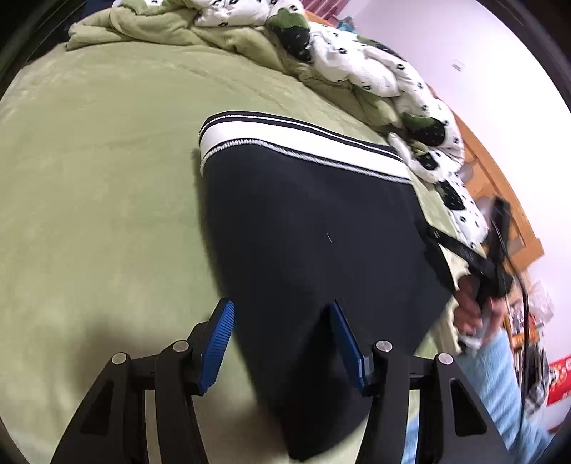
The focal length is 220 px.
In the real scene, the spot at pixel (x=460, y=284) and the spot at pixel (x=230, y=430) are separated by 32.8 centimetres, point to point.
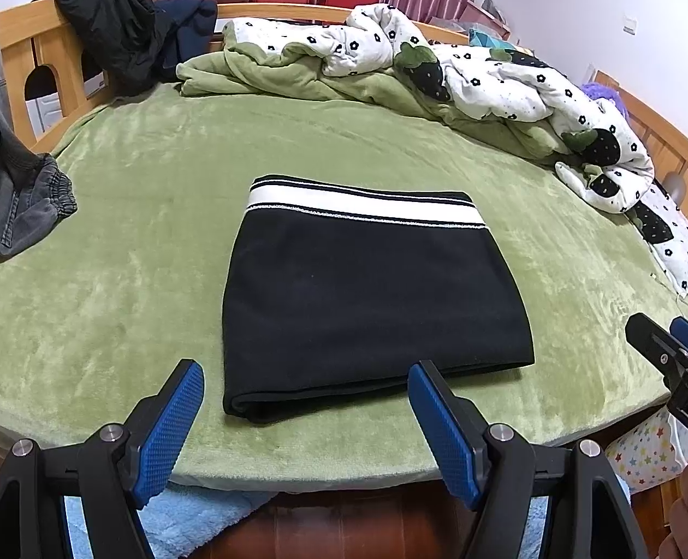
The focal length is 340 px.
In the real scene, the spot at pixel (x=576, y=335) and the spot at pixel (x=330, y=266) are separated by 39.2 centimetres, point to point.
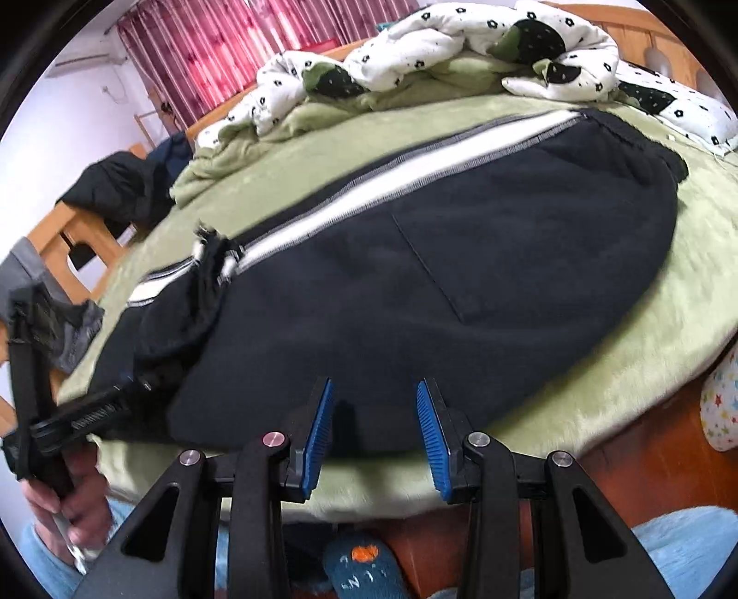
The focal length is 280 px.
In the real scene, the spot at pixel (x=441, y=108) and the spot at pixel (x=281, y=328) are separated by 61.6 centimetres, point to point.
